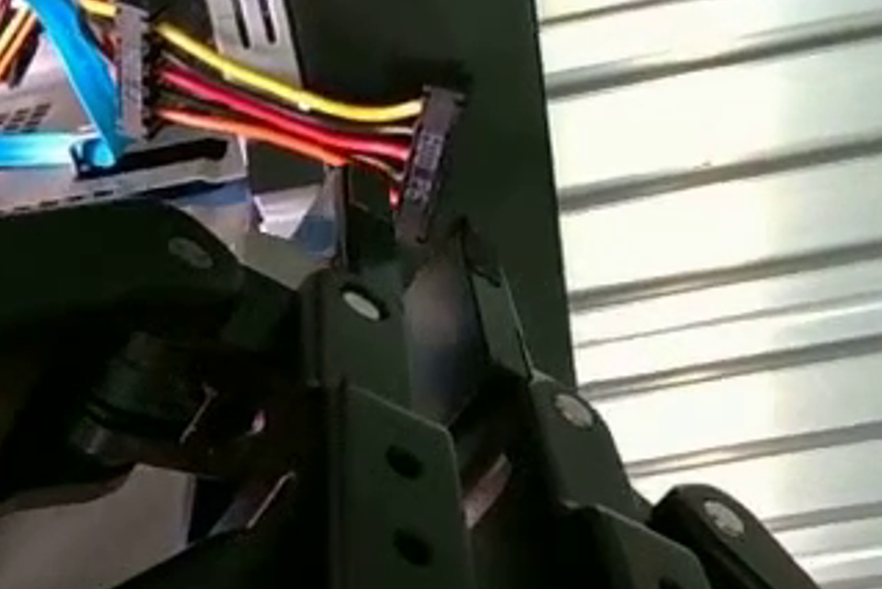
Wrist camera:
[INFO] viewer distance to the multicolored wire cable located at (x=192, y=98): 17.4 cm
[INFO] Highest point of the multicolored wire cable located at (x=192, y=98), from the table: 18.7 cm
